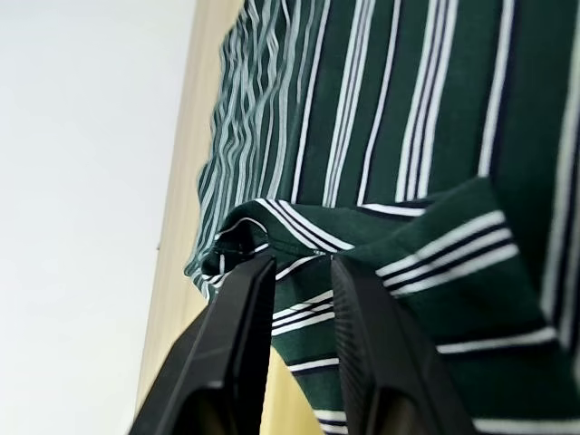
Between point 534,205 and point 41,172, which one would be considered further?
point 41,172

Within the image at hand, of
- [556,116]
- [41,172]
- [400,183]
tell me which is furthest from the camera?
[41,172]

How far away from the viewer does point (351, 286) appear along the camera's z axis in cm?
7.5

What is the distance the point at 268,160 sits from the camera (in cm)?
17.3

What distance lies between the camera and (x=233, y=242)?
162 mm

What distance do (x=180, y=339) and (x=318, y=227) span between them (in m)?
0.064

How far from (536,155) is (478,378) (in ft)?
0.174

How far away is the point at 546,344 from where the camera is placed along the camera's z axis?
0.053m

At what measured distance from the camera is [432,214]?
0.071 metres

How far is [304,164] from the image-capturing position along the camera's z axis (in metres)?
0.139

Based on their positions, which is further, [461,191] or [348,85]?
[348,85]

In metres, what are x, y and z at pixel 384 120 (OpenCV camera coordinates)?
(0.034, -0.043, 0.103)

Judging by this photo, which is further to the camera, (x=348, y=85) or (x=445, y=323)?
(x=348, y=85)

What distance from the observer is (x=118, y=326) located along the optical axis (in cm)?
73.6

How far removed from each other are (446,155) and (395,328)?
0.054m

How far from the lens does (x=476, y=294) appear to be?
63 millimetres

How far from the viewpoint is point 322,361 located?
0.103 m

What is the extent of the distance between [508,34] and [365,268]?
0.072 metres

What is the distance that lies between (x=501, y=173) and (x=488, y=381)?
0.049 meters

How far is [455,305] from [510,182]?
1.29 inches

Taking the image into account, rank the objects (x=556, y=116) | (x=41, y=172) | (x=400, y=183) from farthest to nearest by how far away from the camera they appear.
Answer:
(x=41, y=172), (x=400, y=183), (x=556, y=116)

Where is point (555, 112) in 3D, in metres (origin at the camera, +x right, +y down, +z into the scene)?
(0.059, -0.027, 0.060)

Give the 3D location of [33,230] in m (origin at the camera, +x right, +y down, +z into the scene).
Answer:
(-0.609, -0.011, 0.637)
